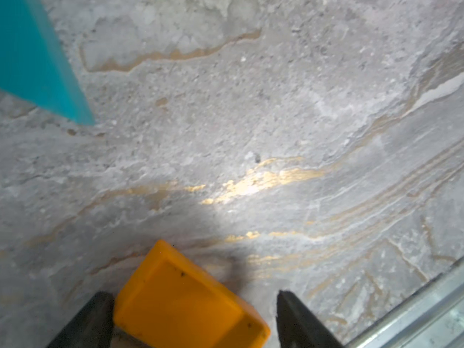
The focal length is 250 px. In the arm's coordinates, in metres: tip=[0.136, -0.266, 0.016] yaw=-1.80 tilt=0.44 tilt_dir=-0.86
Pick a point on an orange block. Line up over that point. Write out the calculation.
Orange block: at (184, 317)
Spot straight below the gripper: (195, 306)
Gap right in the picture ≈ -0.006 m
Gap up in the picture ≈ 0.003 m
Picture right, in the arm's axes = (cos(yaw), sin(yaw)) = (cos(-1.80), sin(-1.80)) = (-0.227, -0.974)
Picture up, in the arm's axes = (-sin(yaw), cos(yaw)) = (0.974, -0.227)
Move = gap right * picture right + gap up * picture up = -0.006 * (-0.227, -0.974) + 0.003 * (0.974, -0.227) = (0.004, 0.005) m
Goal = tip + move = (0.136, -0.266) + (0.004, 0.005) = (0.140, -0.261) m
Distance to move = sqrt(0.004^2 + 0.005^2) = 0.006 m
Already lined up (within 0.02 m)? 0.006 < 0.02, so yes
